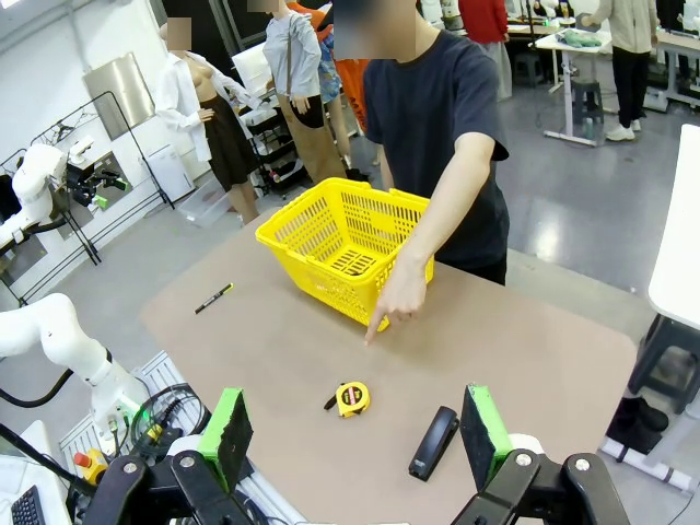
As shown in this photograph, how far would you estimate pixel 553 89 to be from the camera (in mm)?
3958

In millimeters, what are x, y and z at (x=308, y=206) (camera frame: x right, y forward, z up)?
(-99, 947, 160)

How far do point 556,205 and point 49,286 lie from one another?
4.95 metres

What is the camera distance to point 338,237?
1.03m

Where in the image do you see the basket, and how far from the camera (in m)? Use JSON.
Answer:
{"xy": [318, 264], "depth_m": 0.721}

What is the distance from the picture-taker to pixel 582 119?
3108 mm

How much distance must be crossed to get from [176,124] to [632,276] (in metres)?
2.74

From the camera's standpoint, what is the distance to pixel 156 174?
13.147 feet

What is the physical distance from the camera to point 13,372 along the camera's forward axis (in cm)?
263.3

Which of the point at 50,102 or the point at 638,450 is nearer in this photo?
the point at 638,450

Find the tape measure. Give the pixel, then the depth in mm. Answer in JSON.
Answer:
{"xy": [350, 399], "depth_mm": 683}

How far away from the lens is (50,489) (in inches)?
29.64

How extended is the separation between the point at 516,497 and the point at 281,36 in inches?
90.04

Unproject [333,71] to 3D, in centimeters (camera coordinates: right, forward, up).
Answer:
(-11.3, 239.7, 132.8)

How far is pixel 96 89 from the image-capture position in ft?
10.61

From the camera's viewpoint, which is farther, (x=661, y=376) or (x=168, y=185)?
(x=168, y=185)

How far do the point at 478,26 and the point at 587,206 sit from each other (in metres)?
2.15

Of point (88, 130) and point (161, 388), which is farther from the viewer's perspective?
point (88, 130)

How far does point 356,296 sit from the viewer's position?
28.58 inches
